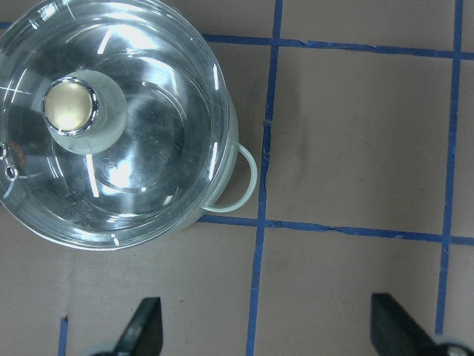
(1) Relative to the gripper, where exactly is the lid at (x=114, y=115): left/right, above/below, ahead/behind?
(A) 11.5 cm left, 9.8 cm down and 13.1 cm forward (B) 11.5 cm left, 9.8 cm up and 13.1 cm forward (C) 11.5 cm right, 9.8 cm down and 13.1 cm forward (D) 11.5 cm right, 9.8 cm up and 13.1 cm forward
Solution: B
